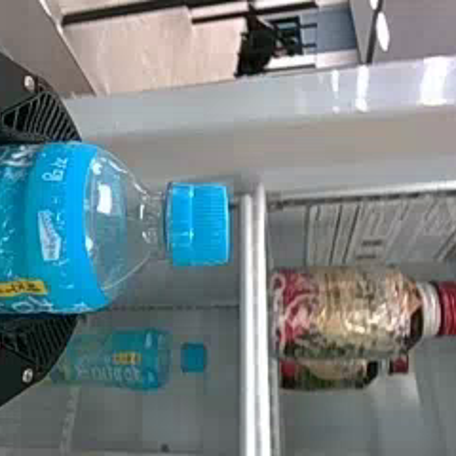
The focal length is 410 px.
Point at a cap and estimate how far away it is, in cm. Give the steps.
Position in the image: (198, 217)
Opposite edges: (198, 185), (198, 265)
Span in pixels = 265 − 185 = 80 px
True span ≈ 3.1 cm
Depth = focal length × true span ÷ span in pixels = 410 × 3.1 ÷ 80 = 15.9 cm
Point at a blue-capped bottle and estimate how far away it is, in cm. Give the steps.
Position in the image: (21, 228)
Opposite edges: (48, 145), (53, 311)
Span in pixels = √((53 − 48)² + (311 − 145)²) = 166 px
True span ≈ 5.8 cm
Depth = focal length × true span ÷ span in pixels = 410 × 5.8 ÷ 166 = 14.3 cm
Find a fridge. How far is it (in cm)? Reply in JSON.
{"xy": [380, 160], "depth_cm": 28.1}
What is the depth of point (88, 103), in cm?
28.1
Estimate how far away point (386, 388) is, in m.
0.54
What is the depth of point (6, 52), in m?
1.10
